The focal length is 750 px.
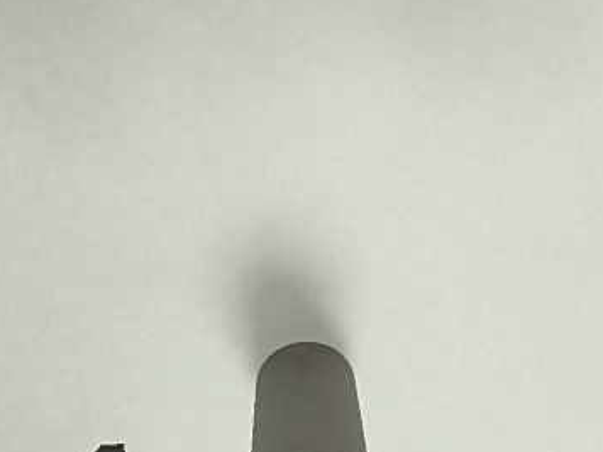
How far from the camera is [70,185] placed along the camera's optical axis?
0.711 ft

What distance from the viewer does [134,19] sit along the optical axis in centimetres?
20.2

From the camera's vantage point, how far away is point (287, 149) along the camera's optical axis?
0.214 meters

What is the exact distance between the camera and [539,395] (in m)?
0.244

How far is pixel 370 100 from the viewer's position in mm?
210

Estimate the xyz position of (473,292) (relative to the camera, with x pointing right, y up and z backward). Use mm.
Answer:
(53, -20, -231)

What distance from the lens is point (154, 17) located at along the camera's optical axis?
7.93 inches

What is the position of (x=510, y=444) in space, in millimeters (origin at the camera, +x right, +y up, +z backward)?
(70, -73, -250)

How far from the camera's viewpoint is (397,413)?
245 mm

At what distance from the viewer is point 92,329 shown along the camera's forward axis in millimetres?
232

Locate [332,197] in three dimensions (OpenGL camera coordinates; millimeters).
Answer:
(9, 8, -219)

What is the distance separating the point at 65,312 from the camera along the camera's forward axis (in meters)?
0.230
